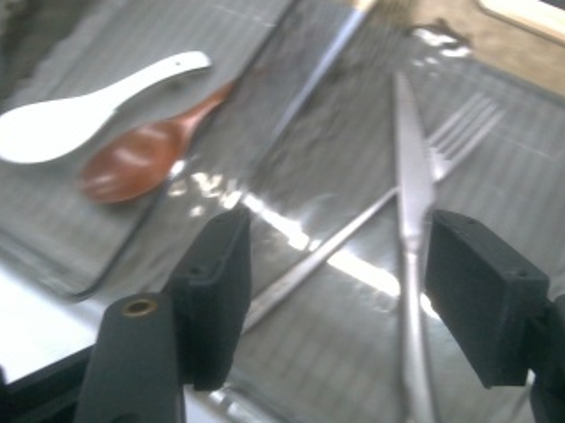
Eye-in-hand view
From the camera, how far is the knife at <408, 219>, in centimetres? Close to 21.8cm.
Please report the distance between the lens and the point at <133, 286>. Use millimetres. Approximately 221mm.
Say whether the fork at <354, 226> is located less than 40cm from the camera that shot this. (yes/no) Yes.
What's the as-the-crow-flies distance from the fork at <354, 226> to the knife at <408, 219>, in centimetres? Roughly 3.2cm in a straight line.
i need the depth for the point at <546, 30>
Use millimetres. Roughly 219mm from the viewpoint.
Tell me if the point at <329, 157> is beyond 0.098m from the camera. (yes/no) Yes.
